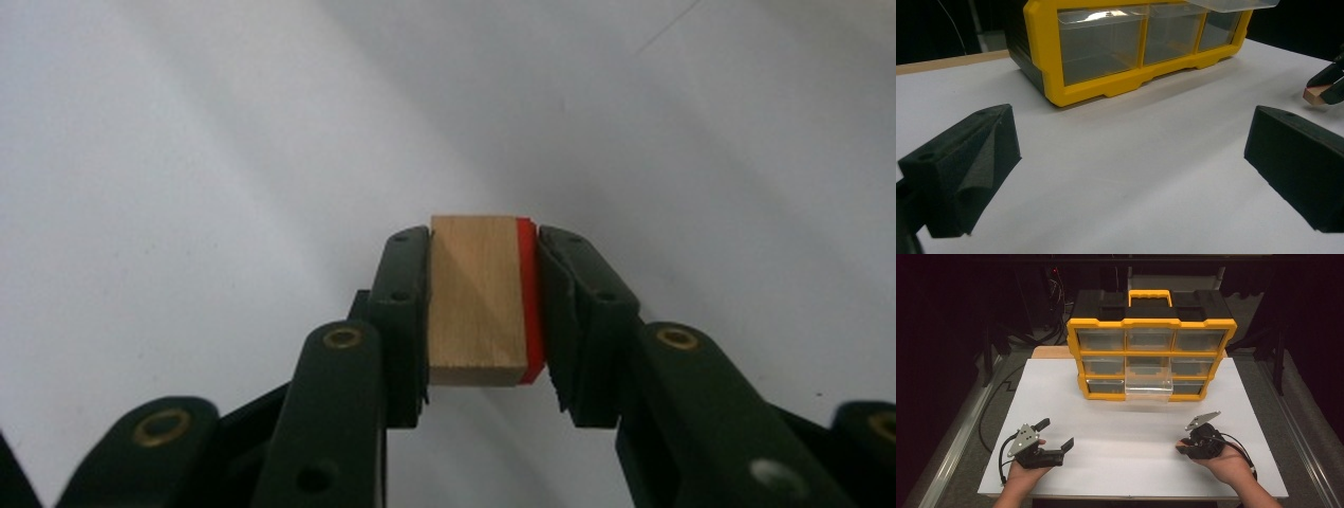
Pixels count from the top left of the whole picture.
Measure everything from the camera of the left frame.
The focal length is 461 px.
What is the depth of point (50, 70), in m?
0.15
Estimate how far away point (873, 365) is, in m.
0.12
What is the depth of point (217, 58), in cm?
14.9
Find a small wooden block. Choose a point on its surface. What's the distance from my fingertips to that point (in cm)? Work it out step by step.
Where the fingertips would meet: at (483, 279), depth: about 11.2 cm
Small wooden block: at (480, 303), depth: about 8.2 cm
Forward = object depth - fingertip depth = 8.2 - 11.2 = -3.0 cm
Right of the fingertips: about -0.3 cm
Down from the fingertips: about 0.2 cm
Straight-line distance = sqrt(forward^2 + right^2 + down^2) = sqrt((-3.0)^2 + (-0.3)^2 + 0.2^2) = 3.0 cm
